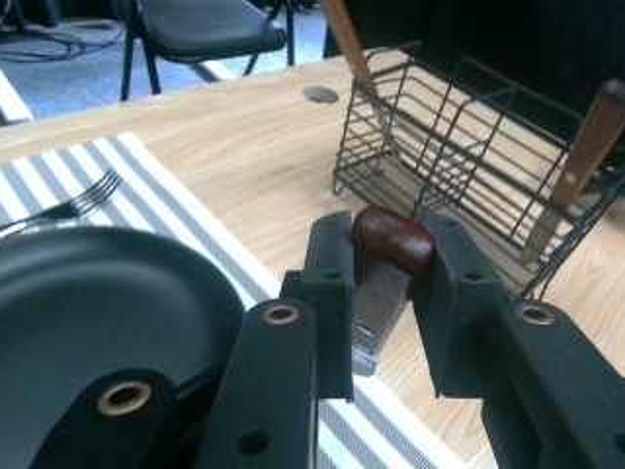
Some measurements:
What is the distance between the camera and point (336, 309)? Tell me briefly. About 0.078 meters.
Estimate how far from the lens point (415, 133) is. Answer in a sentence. It's about 0.529 meters away.
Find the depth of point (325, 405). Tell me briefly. Roughly 0.272 meters from the viewpoint.
